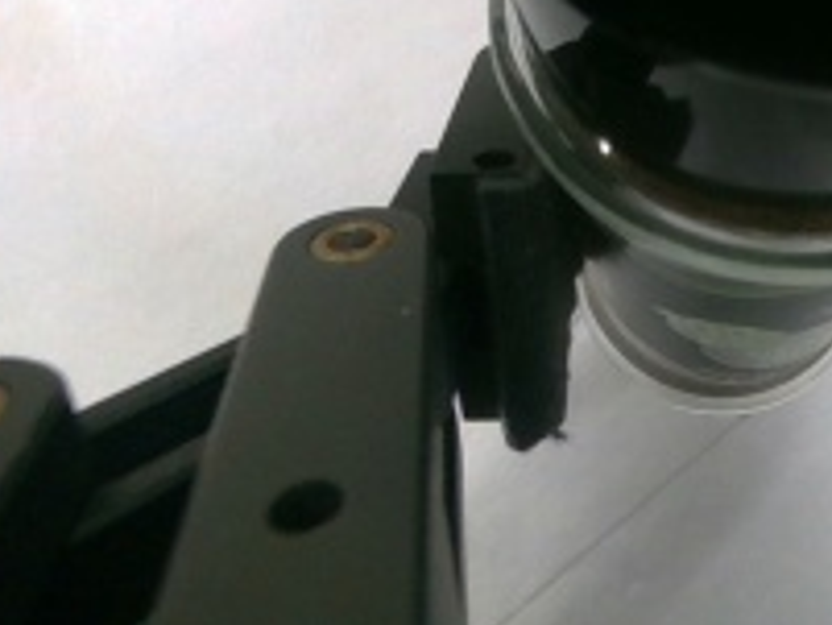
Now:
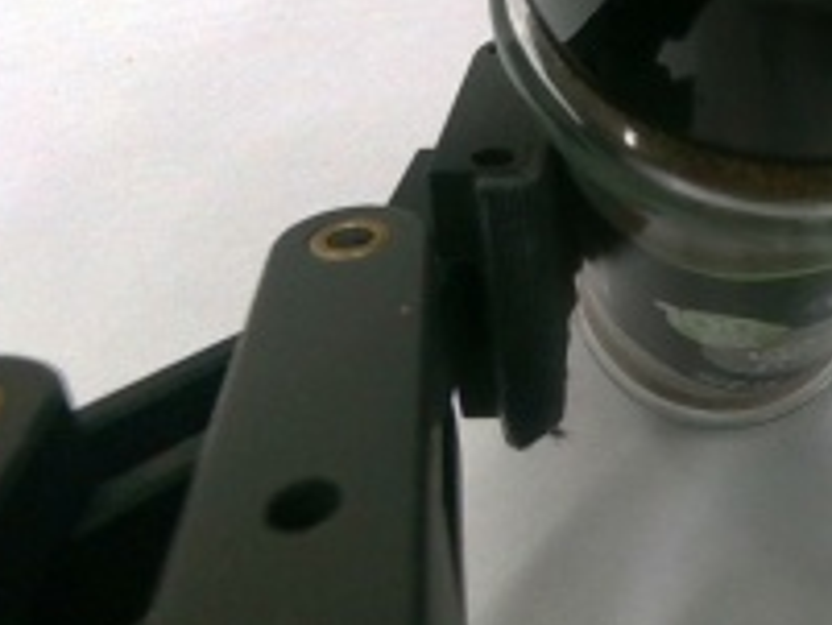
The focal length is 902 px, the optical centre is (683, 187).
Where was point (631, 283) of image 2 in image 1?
on the gripper
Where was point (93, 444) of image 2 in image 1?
on the gripper
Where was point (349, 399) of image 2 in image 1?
on the gripper
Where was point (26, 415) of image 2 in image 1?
on the gripper
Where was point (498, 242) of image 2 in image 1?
on the gripper
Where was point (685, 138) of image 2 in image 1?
on the gripper
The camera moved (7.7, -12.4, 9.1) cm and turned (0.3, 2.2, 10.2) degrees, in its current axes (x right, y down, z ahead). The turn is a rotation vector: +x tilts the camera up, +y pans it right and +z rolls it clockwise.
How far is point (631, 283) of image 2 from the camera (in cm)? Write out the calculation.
Match in image 1: it moves with the camera, so can't triangulate
Estimated depth: about 7.6 cm
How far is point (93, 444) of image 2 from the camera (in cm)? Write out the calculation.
Match in image 1: it moves with the camera, so can't triangulate
Estimated depth: about 4.4 cm
